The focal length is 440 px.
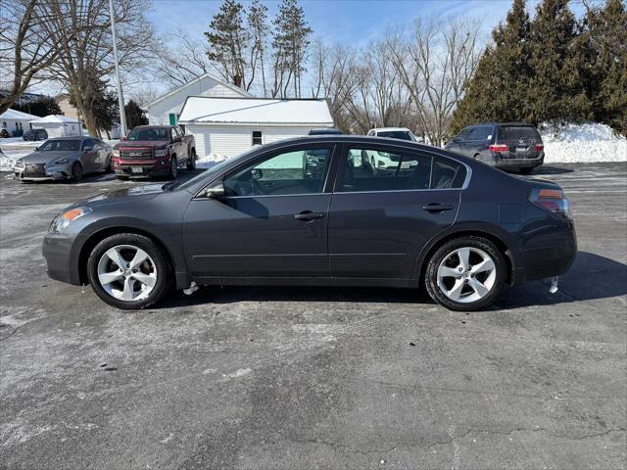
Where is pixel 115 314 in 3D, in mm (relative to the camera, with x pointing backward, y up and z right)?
(-3947, -717, -1781)

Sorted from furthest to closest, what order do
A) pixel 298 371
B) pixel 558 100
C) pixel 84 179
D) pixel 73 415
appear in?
pixel 558 100 > pixel 84 179 > pixel 298 371 > pixel 73 415

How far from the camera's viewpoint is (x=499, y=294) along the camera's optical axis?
4.12m

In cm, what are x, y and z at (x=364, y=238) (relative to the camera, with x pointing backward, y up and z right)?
(-379, -3, 44)

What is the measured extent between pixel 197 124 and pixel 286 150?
71.0ft

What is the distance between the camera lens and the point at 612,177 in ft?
46.1

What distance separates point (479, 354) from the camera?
10.7ft

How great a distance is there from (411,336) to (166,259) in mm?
2227

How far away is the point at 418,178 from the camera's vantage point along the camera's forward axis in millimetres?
3887

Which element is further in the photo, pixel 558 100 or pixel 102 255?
pixel 558 100

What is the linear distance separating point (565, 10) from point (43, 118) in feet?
220

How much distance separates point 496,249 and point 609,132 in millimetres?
21766

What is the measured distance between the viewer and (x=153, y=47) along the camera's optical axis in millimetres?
27547

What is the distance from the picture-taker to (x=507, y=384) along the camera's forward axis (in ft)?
9.47

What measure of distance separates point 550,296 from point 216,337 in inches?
128

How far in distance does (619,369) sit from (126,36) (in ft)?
94.2

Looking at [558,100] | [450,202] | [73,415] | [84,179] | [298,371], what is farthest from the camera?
[558,100]

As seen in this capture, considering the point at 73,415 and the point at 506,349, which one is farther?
the point at 506,349

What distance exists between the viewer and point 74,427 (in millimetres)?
2484

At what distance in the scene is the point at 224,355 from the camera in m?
3.25

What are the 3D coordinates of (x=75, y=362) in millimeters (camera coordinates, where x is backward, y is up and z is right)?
(-3168, -921, -1711)

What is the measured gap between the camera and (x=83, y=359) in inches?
126

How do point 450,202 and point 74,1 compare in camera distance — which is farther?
point 74,1
